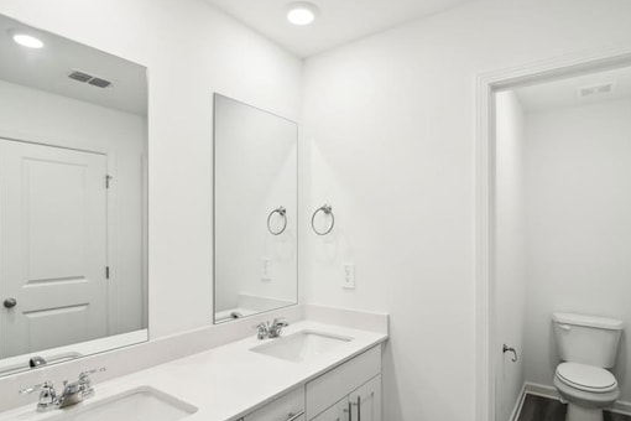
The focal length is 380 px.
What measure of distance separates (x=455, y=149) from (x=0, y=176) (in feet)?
5.80

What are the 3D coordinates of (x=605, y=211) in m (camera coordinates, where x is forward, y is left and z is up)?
(3.02, -2.29, -0.01)

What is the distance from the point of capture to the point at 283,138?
2.27 meters

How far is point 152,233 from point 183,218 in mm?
159

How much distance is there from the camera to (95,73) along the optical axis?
4.73 feet

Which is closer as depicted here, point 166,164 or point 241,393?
point 241,393

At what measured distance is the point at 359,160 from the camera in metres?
2.14

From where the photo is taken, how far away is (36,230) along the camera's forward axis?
4.14 ft

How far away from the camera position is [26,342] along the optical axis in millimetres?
1230

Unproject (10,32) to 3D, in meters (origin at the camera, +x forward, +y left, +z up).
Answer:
(1.23, 0.96, 0.55)

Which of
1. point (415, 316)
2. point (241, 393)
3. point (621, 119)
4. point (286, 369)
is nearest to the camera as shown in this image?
point (241, 393)

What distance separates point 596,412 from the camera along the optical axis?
2.45 meters

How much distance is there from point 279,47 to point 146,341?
1686 millimetres

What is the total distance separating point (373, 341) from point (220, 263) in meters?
0.84

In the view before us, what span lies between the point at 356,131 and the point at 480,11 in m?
0.79

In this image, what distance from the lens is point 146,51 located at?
1.58 m

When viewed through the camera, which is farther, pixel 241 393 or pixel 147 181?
pixel 147 181

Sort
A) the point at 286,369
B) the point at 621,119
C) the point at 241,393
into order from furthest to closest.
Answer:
the point at 621,119, the point at 286,369, the point at 241,393

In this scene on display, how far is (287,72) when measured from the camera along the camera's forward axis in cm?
230

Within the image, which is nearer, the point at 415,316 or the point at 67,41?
the point at 67,41

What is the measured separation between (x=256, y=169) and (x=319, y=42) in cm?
80

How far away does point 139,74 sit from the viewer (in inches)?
60.8

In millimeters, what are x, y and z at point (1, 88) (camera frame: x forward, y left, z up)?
(1227, 987, 381)
